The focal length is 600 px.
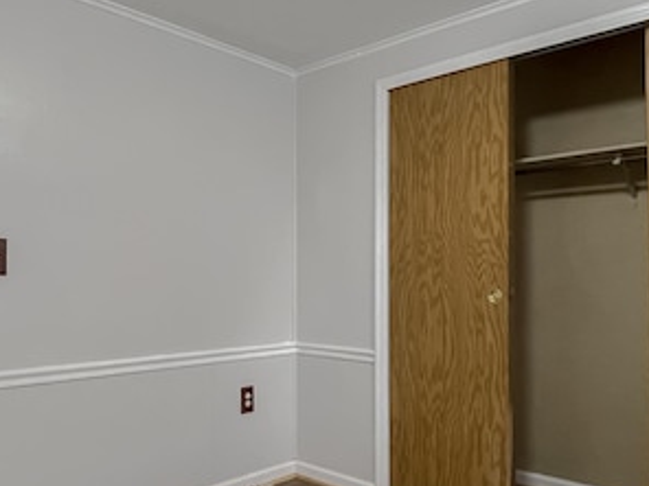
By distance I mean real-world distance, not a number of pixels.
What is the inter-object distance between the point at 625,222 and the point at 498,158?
80cm

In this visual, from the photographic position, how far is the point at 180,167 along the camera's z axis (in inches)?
112

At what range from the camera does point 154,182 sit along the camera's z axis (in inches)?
107

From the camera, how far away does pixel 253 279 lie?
3.15 m

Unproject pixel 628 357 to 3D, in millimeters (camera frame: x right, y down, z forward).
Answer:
(1438, 549, 2868)

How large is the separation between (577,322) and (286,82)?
2014 mm

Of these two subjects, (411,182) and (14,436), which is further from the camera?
(411,182)

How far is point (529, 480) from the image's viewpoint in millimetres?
3175

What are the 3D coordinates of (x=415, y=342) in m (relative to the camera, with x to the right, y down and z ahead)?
(0.43, 0.47, 2.83)

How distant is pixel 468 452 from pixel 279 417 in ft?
3.52

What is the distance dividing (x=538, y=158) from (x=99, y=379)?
218cm

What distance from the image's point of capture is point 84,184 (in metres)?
2.47

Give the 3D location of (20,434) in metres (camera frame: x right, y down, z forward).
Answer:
(-1.16, 0.74, 2.24)

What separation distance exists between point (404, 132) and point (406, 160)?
0.14 metres

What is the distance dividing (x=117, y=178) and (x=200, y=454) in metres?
1.36

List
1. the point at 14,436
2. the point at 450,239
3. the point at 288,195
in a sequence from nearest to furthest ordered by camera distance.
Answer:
the point at 14,436, the point at 450,239, the point at 288,195

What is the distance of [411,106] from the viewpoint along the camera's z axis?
9.52 feet

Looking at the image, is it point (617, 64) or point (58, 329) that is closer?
point (58, 329)

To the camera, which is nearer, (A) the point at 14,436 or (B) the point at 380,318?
(A) the point at 14,436

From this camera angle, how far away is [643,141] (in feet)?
9.26

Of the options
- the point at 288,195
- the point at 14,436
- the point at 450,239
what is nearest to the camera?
the point at 14,436

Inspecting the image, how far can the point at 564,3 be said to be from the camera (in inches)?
96.0

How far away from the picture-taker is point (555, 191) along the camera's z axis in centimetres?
311
